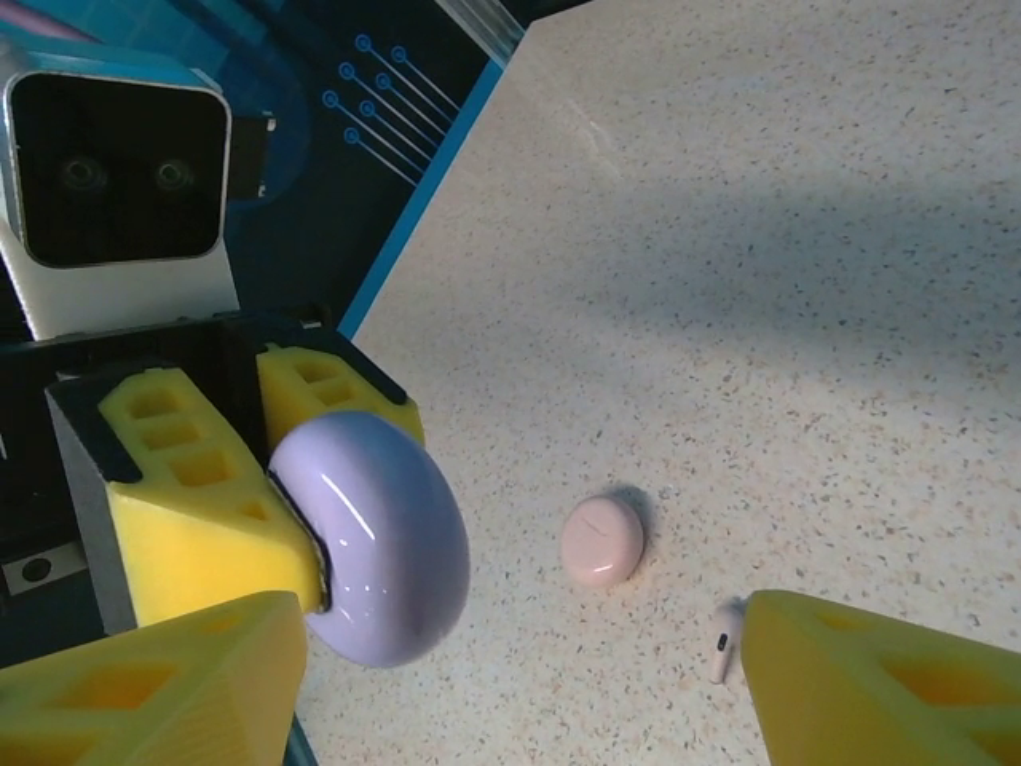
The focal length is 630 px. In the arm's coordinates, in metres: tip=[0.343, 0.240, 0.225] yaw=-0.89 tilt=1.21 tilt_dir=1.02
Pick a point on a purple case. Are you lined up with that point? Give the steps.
Purple case: at (375, 535)
Spot straight below the gripper: (911, 743)
Offset right in the image: about -0.021 m
Offset up in the image: about 0.016 m
Image right, in the arm's axes = (cos(yaw), sin(yaw)) = (cos(-0.89), sin(-0.89)) = (0.629, -0.777)
Image up, in the arm's axes = (-sin(yaw), cos(yaw)) = (0.777, 0.629)
Move = offset right * image right + offset up * image up = -0.021 * (0.629, -0.777) + 0.016 * (0.777, 0.629) = (-0.001, 0.026) m
New position = tip + move = (0.343, 0.240) + (-0.001, 0.026) = (0.342, 0.266) m
Distance to move = sqrt((-0.001)^2 + 0.026^2) = 0.026 m
Lined up (within 0.02 m)? 0.026 >= 0.02, so no
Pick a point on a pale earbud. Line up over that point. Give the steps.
Pale earbud: at (726, 639)
Spot straight below the gripper: (911, 743)
Offset right in the image: about -0.056 m
Offset up in the image: about 0.043 m
Image right, in the arm's axes = (cos(yaw), sin(yaw)) = (cos(-0.89), sin(-0.89)) = (0.629, -0.777)
Image up, in the arm's axes = (-sin(yaw), cos(yaw)) = (0.777, 0.629)
Move = offset right * image right + offset up * image up = -0.056 * (0.629, -0.777) + 0.043 * (0.777, 0.629) = (-0.002, 0.071) m
New position = tip + move = (0.343, 0.240) + (-0.002, 0.071) = (0.341, 0.311) m
Distance to move = sqrt((-0.002)^2 + 0.071^2) = 0.071 m
Lined up before moving (within 0.02 m)? 0.071 >= 0.02, so no
